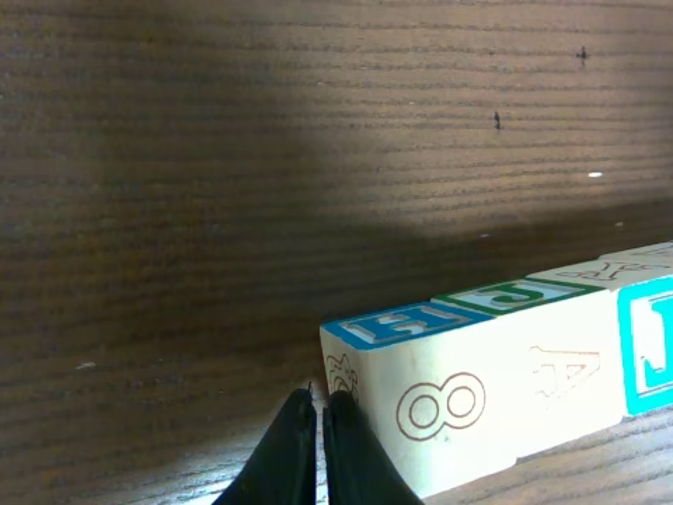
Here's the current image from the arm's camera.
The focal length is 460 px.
Distance of the spot at (246,314) from the lens? (in centimetres)
About 10.2 cm
Estimate the camera's range to the spot at (232,180). (in centimetres)
About 10.1 cm
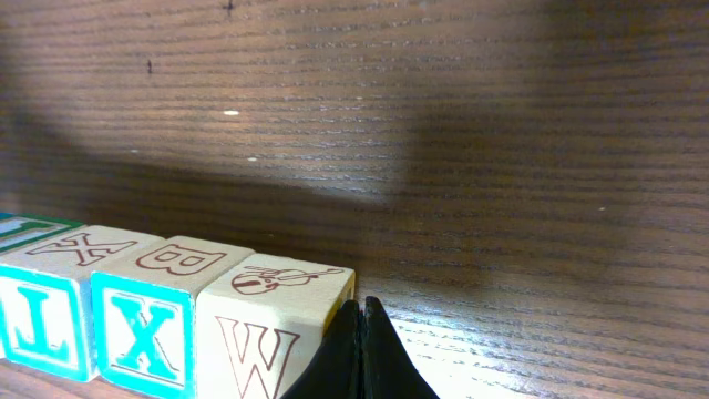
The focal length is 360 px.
Distance of the spot at (69,140) from the lens? (in centimetres)
About 14.3 cm
Estimate the camera's range to the spot at (534,180). (in centimetres)
About 10.1 cm
